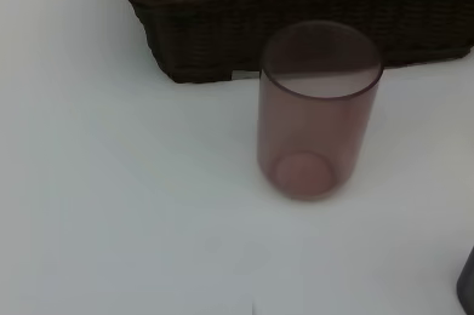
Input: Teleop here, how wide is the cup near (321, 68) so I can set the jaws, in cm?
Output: 6.5 cm.
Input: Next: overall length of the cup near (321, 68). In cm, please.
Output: 11.2 cm.
